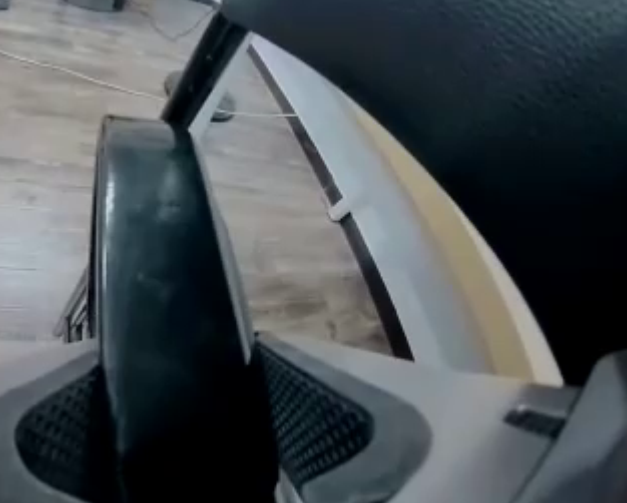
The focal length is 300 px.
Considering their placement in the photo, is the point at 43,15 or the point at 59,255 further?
the point at 43,15

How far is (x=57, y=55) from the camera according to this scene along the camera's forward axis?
0.991m

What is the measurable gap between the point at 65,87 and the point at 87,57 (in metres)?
0.362

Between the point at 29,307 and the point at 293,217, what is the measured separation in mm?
1134

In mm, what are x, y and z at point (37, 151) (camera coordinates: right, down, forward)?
(-961, -340, 734)

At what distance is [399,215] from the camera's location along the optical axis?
1.433 metres

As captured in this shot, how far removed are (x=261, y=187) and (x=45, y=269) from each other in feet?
3.338

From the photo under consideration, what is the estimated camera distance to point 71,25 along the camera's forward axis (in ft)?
3.808

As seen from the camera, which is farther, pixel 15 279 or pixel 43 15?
pixel 43 15

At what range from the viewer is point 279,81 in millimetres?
2052

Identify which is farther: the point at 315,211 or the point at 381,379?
the point at 315,211

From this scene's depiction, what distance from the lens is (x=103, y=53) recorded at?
3.943 ft

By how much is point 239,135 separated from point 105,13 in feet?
4.993

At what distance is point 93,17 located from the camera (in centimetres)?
132.5

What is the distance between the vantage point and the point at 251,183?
1.406 m

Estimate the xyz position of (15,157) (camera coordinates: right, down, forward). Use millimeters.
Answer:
(-1000, -301, 665)

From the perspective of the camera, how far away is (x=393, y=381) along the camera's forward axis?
0.099 m

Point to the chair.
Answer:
(167, 331)
